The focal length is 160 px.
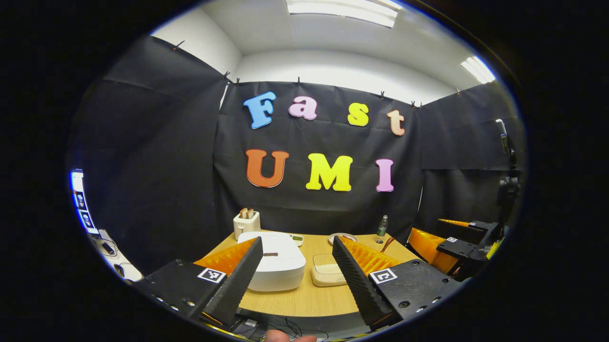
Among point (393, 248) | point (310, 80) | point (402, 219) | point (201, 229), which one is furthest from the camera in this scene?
point (310, 80)

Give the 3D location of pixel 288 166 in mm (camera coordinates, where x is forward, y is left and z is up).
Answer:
(1150, 119, 55)

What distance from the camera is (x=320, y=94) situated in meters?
1.156

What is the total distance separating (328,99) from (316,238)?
1260mm

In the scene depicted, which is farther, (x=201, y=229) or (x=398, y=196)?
(x=398, y=196)

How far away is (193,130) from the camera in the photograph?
0.823 metres

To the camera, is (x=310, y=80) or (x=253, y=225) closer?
(x=253, y=225)

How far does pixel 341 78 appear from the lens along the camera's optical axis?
3.868 feet

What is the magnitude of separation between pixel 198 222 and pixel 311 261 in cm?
84.9

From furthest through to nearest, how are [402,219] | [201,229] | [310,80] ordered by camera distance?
[310,80], [402,219], [201,229]

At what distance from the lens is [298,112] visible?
3.780ft

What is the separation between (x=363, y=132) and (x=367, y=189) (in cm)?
52.5

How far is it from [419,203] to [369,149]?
0.677 m

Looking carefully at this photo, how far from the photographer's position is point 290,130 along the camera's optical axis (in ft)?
3.806

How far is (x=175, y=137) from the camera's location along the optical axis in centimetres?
68.8

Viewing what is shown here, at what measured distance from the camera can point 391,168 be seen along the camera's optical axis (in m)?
1.071

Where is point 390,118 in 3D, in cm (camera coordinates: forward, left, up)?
(106.4, -73.7, 52.5)

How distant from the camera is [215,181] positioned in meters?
1.060

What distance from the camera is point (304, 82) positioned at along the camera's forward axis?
1155 millimetres

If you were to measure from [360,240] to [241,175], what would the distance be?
3.455 ft

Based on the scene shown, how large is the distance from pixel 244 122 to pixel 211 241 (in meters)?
1.156

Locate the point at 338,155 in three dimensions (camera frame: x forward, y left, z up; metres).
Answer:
(1.164, -0.273, 0.158)
